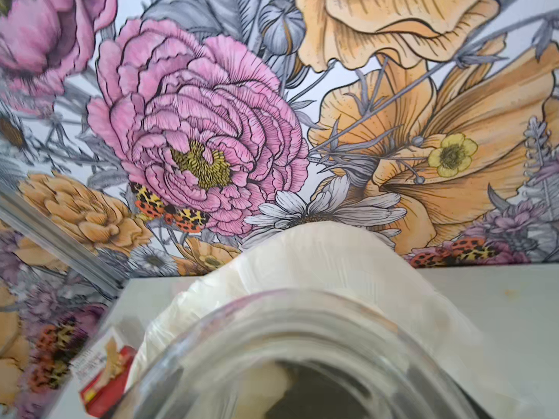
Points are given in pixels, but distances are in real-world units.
### Point [68, 136] from point [29, 411], distance? No need to be exact.
Straight line: 0.57 meters.

### What's the range from the camera to point [548, 98]? No need to be exact.
Point [548, 98] sits about 0.28 meters away.

### Need the farther of point [41, 128] and point [296, 119] from the camera.
Point [41, 128].

### For point [29, 411] and point [474, 113], which is farther from the camera?
That's point [29, 411].

### Point [186, 79] further away than point [68, 136]?
nope

### distance point [41, 128] and point [474, 113]
No need to be exact.
Roughly 0.64 meters.

